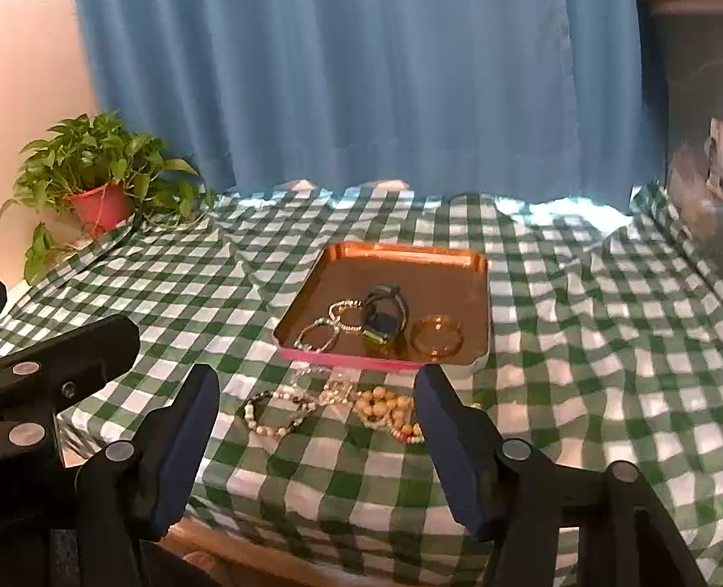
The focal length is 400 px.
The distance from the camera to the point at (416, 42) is 0.587 m.
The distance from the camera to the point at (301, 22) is 0.623 m.
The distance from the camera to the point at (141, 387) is 0.418 m.
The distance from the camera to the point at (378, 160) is 0.812 m.
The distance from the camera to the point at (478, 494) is 0.070 m.
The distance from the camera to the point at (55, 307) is 0.573 m.
